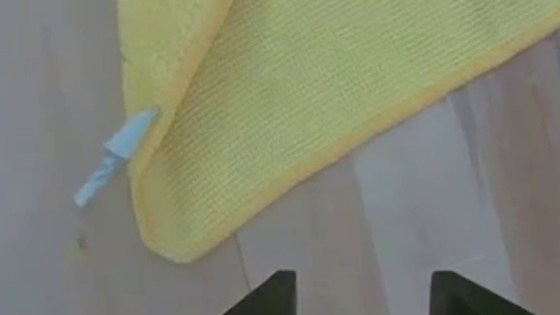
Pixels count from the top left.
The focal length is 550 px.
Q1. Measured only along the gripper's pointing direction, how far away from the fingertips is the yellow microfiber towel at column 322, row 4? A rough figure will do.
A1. Roughly 4 in

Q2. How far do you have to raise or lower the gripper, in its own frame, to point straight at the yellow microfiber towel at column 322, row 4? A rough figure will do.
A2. Up by 2 in

